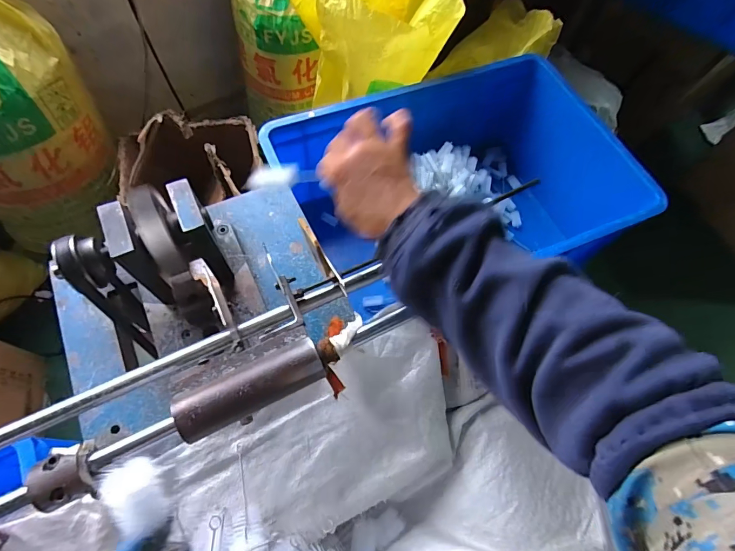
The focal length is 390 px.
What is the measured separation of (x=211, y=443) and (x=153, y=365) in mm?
111

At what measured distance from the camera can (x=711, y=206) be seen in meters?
1.340

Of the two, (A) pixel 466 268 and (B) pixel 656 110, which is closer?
(A) pixel 466 268

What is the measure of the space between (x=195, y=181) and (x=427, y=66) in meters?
0.603

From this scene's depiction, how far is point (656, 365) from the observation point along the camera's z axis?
21.3cm

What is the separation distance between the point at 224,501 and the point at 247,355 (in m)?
0.161

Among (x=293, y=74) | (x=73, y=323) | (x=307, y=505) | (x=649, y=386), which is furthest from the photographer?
(x=293, y=74)

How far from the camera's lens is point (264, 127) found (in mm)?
682

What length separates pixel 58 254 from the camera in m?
0.348

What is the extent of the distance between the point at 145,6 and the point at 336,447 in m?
1.217

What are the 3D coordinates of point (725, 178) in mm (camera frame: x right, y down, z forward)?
(1177, -319, 1273)

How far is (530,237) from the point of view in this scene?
2.829ft

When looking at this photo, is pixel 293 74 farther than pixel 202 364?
Yes

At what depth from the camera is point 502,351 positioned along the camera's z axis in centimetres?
26.7

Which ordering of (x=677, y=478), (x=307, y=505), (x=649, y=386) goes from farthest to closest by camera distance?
(x=307, y=505) → (x=649, y=386) → (x=677, y=478)

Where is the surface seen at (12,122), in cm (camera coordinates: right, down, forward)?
(-69.1, -29.8, 75.3)

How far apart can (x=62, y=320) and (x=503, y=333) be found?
48.0cm

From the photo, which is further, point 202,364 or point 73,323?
point 73,323

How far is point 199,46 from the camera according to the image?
3.875 feet

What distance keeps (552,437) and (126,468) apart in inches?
10.21

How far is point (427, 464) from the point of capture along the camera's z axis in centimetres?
39.0

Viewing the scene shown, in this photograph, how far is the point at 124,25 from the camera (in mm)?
927

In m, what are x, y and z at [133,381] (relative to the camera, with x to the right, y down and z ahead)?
(-0.201, 0.091, 0.331)
